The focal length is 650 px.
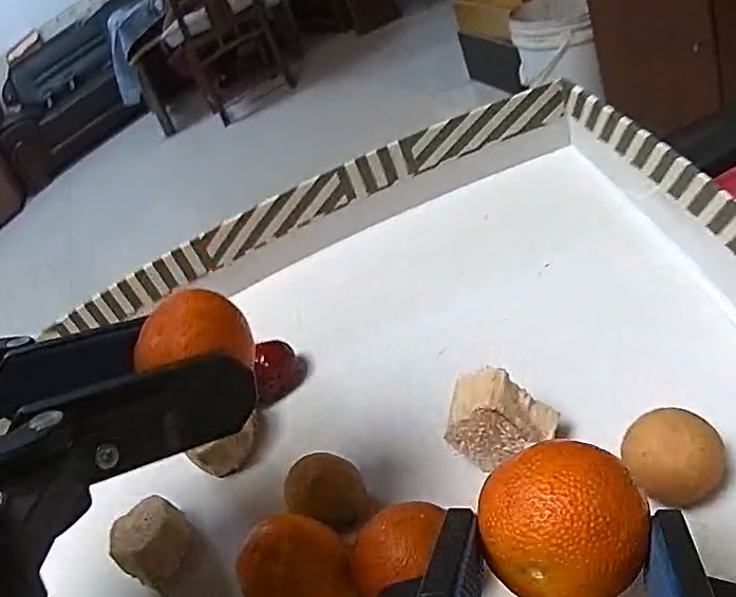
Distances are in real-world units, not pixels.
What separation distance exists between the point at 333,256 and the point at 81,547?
0.166m

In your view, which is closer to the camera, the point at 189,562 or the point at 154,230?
the point at 189,562

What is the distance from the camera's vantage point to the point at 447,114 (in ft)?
7.299

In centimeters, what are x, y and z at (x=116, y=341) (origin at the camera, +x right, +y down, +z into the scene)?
(-6.4, 0.9, 15.6)

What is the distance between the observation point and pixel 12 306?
8.903 feet

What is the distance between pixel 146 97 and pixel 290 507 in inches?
142.50

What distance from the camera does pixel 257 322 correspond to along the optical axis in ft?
0.929

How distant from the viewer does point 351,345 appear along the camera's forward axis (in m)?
0.251

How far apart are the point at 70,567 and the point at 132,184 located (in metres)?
3.150

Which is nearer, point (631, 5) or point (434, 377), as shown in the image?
point (434, 377)

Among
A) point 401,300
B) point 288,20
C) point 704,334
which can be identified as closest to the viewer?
point 704,334

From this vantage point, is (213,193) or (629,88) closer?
(629,88)

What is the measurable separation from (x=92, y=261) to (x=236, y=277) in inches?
100.44

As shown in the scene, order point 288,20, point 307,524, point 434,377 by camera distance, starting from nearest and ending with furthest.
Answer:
point 307,524, point 434,377, point 288,20

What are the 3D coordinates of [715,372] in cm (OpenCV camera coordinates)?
(10.7, 2.2, 18.1)

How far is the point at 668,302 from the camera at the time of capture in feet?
0.684

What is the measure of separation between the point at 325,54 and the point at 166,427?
3.576 metres

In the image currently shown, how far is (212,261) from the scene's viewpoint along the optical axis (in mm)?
280

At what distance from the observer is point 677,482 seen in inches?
5.78

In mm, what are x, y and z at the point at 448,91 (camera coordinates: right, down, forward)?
(272, -790, 2384)

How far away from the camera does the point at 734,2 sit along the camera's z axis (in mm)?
1125

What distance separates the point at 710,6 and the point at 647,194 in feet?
4.068

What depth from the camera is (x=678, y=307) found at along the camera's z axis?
0.673ft
